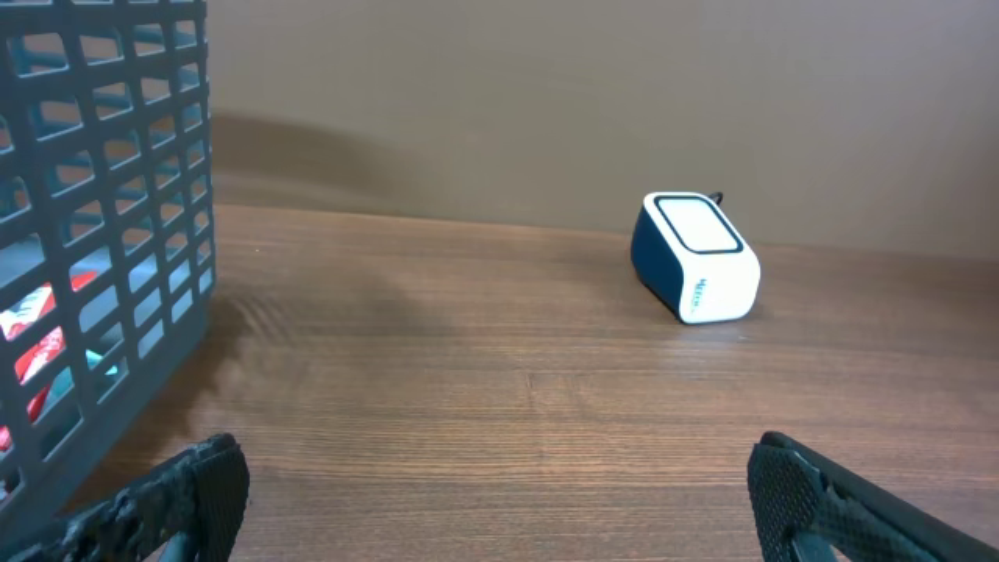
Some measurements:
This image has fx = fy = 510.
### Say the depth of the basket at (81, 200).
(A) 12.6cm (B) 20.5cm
(B)

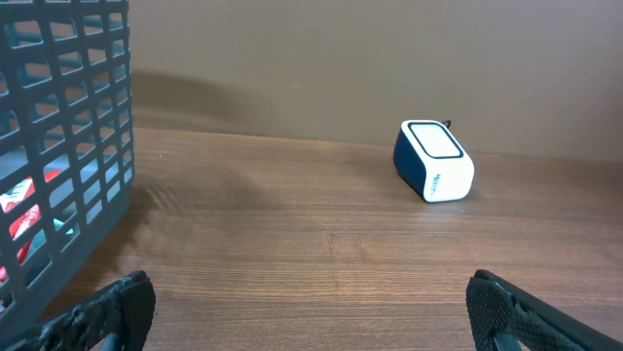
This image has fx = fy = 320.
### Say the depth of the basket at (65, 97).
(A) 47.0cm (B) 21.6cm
(B)

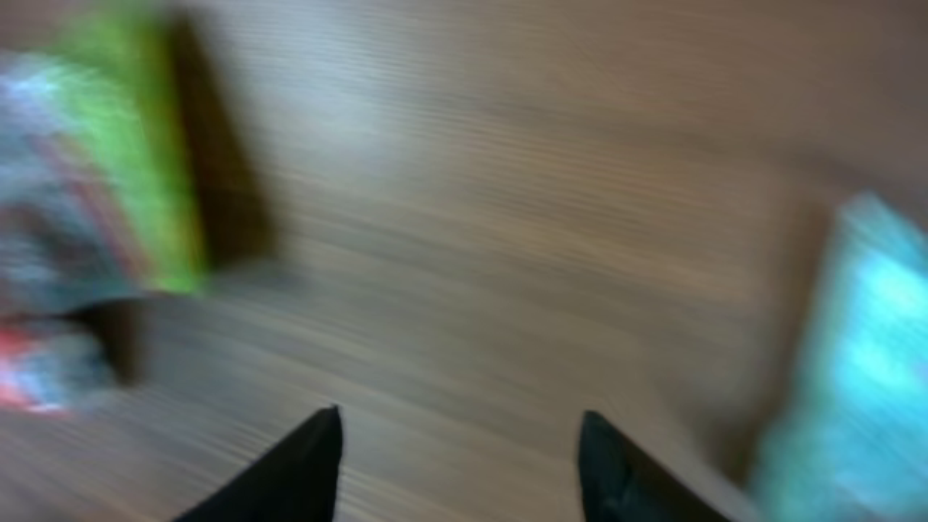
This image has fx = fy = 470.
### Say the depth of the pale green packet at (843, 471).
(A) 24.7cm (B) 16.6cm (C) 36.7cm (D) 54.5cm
(B)

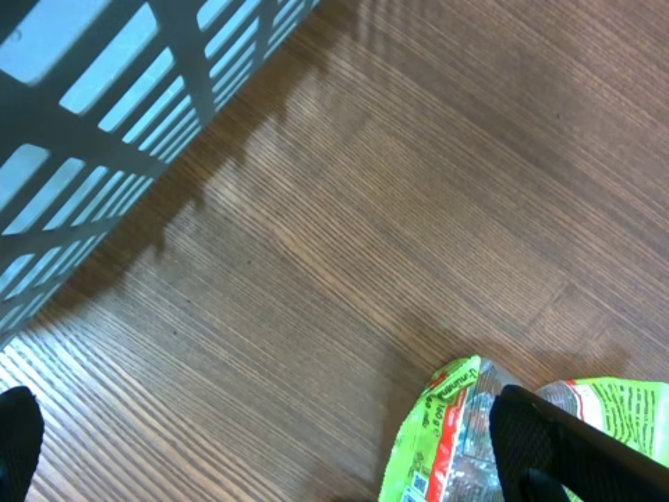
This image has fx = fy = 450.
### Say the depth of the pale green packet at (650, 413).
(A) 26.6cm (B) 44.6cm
(A)

